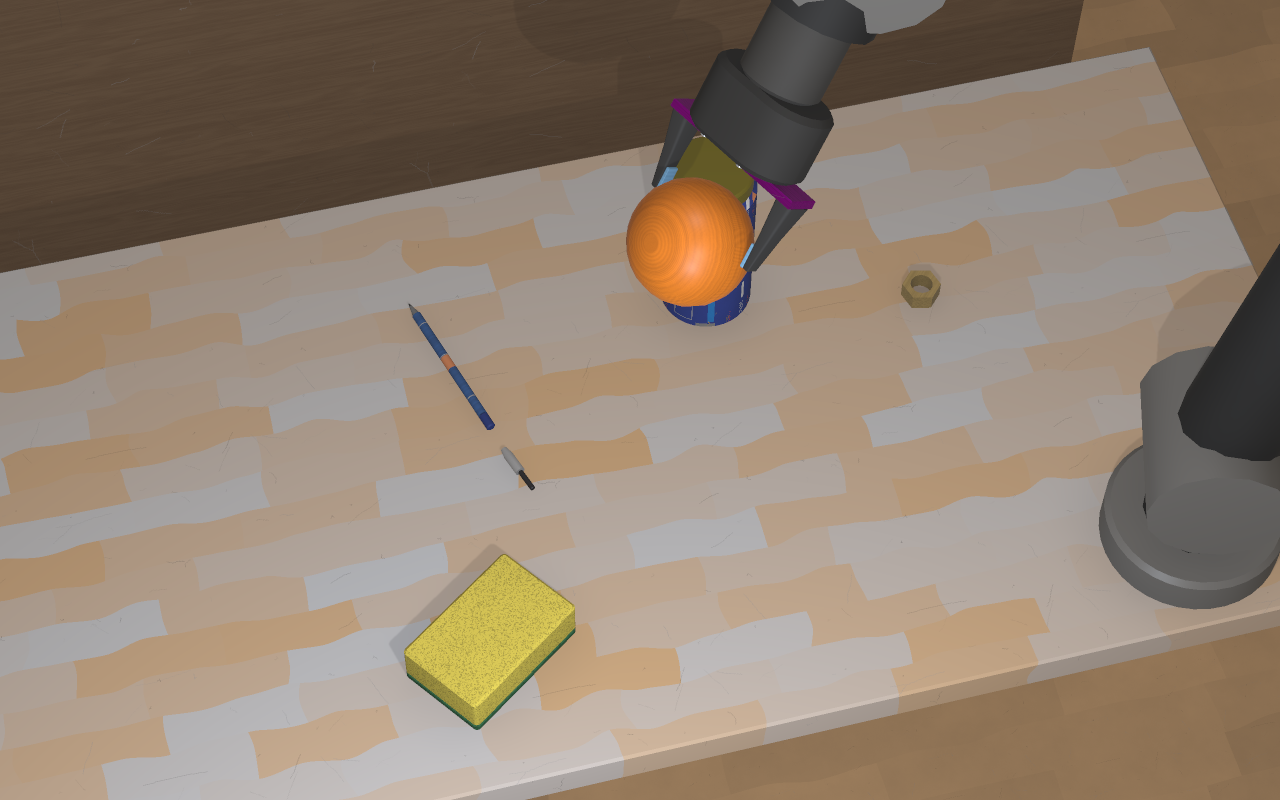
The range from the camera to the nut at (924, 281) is 2.14 metres.
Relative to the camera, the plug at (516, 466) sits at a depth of 2.04 metres.
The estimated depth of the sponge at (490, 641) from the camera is 1.93 metres.
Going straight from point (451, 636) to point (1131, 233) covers 0.64 metres.
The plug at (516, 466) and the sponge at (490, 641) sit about 0.17 metres from each other.
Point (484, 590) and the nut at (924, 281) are 0.44 metres apart.
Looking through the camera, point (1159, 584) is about 1.97 metres away.
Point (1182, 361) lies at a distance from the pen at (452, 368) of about 0.54 metres.
